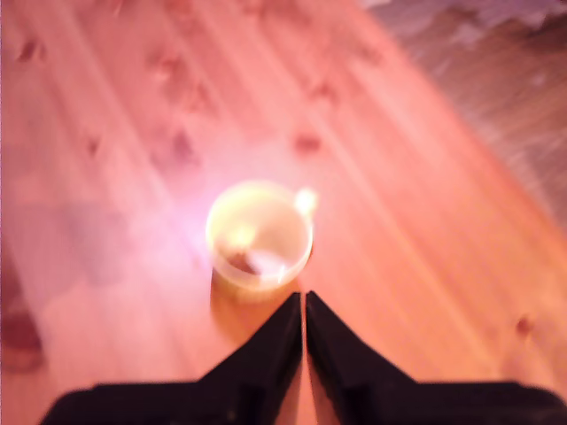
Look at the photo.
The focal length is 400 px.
From where the picture was taken, the cup at [259, 232] is about 35.3cm away.
Of the spot at [303, 65] and the spot at [514, 89], the shallower in depth is the spot at [303, 65].
The 3D distance between the spot at [303, 65] and the spot at [173, 60] comes to 15.6cm.
The spot at [538, 112] lies at roughly 162.4cm from the camera.
The Euclidean distance from the cup at [259, 232] to the spot at [529, 206] measures 31.5cm.
Measured from the camera, the spot at [529, 206] is 45.3cm away.
From the viewpoint of this photo, the spot at [173, 60] is 46.7cm away.
